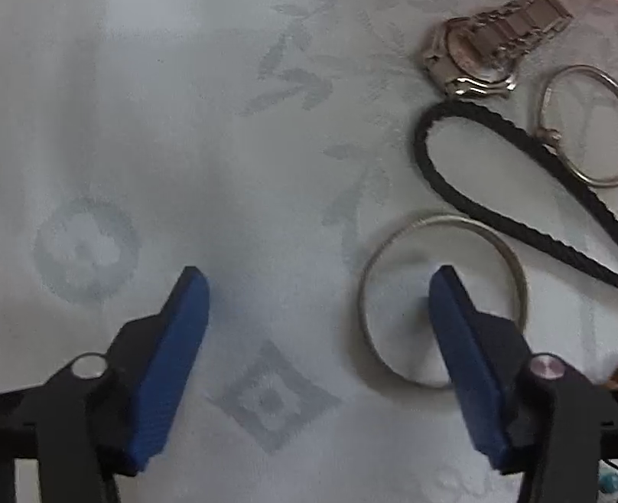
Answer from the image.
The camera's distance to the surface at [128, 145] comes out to 13.2 centimetres.
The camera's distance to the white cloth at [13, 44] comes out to 13.7 centimetres.
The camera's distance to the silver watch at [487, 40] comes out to 12.8 centimetres.
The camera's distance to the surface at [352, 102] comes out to 13.5 centimetres.
